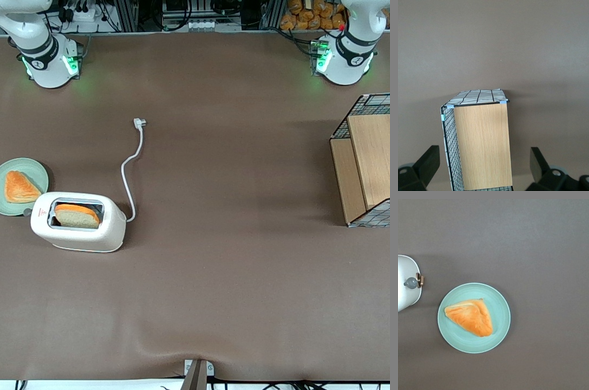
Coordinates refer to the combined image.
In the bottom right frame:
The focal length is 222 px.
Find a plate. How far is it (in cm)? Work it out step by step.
Location: (500, 327)
Edges: (437, 318), (510, 318)
Size in pixels = 510 − 437 = 73 px
Actual size ≈ 20.1 cm
Depth = focal length × actual size / size in pixels = 222 × 20.1 / 73 = 61.1 cm
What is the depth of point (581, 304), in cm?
61.8
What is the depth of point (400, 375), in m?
0.668
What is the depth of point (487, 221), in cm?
57.3
